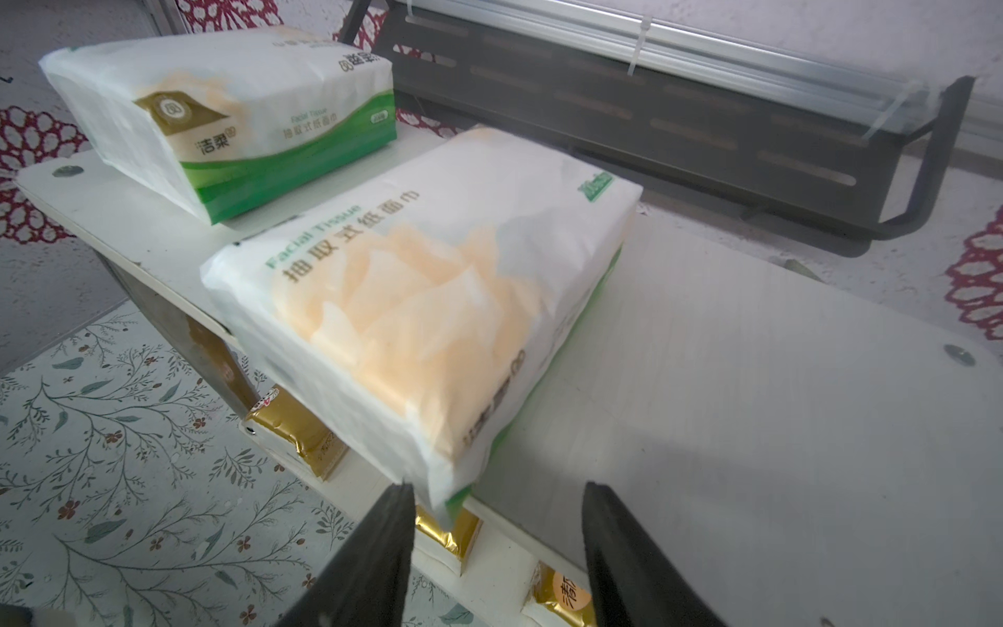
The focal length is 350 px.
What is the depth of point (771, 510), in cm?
12.0
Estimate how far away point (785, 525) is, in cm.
11.7
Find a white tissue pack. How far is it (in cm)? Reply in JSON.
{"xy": [224, 116], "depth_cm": 15.7}
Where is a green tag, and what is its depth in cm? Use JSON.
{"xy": [590, 188], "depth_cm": 15.4}
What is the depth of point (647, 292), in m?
0.185
